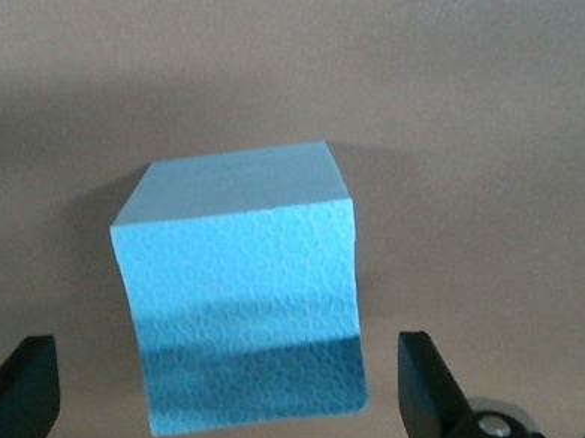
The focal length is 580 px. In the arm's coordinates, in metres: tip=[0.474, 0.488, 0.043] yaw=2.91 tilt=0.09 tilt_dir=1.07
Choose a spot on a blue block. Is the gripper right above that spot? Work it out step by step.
Blue block: pixel (240, 289)
Going straight down, the gripper lands at: (228, 344)
Gap right in the picture ≈ 0.005 m
Gap up in the picture ≈ 0.028 m
Picture right, in the arm's axes = (cos(yaw), sin(yaw)) = (cos(2.91), sin(2.91)) = (-0.973, 0.230)
Picture up, in the arm's axes = (-sin(yaw), cos(yaw)) = (-0.230, -0.973)
Move = gap right × picture right + gap up × picture up = 0.005 × (-0.973, 0.230) + 0.028 × (-0.230, -0.973) = (-0.011, -0.026) m
Target = tip + move = (0.474, 0.488) + (-0.011, -0.026) = (0.463, 0.462) m
Length of the move = √((-0.011)² + (-0.026)²) = 0.028 m
Lined up (within 0.02 m)? 0.028 ≥ 0.02, so no
